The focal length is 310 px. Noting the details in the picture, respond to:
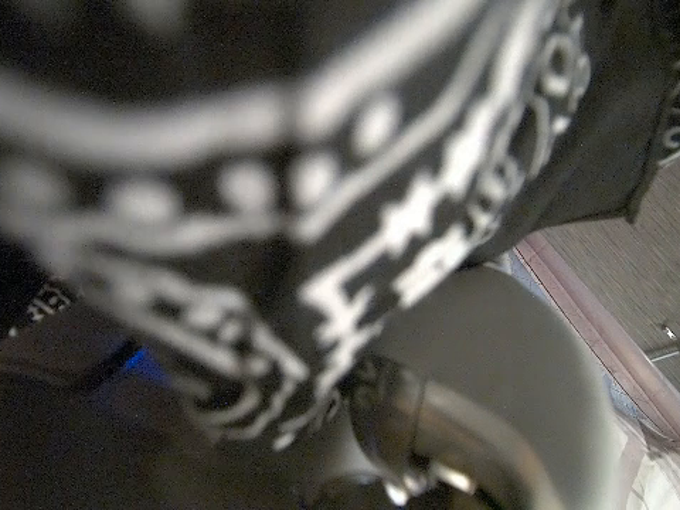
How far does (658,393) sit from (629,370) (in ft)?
0.22

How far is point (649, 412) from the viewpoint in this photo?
0.78 m

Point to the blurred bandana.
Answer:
(310, 242)

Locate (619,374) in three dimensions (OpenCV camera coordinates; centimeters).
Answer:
(64.0, 25.9, 80.9)

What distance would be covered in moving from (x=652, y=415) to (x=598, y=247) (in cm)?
106.4

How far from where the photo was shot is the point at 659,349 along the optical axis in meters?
1.57

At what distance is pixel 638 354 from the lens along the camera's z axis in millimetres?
835

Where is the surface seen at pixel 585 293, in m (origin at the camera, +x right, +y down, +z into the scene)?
(0.609, 0.093, 0.874)

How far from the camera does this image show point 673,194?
4.876ft

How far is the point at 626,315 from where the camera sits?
5.298ft

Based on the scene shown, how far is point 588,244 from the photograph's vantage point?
5.466ft

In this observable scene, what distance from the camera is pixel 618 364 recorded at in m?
0.82

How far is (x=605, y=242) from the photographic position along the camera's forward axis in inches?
64.13
